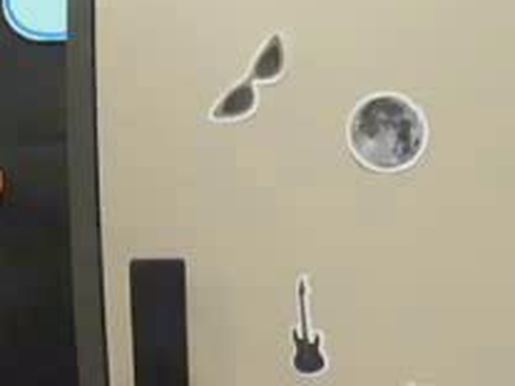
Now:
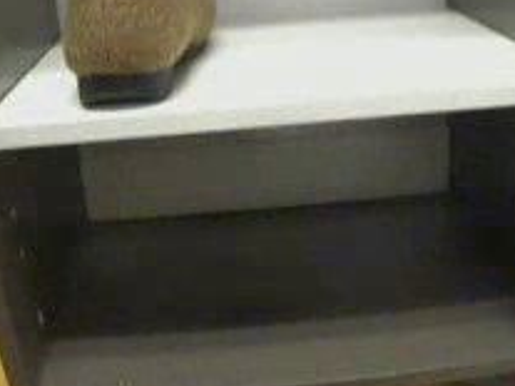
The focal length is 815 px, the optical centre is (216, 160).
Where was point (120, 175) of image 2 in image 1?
out of view
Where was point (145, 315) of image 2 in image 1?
out of view
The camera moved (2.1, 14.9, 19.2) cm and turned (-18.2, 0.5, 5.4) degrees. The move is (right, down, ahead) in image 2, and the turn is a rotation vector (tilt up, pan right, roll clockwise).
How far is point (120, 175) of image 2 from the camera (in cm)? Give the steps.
Same point in image 1: out of view, so can't triangulate
Depth ~ 71.7 cm
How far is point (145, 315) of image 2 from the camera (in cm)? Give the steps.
Same point in image 1: out of view, so can't triangulate
Depth ~ 55.5 cm
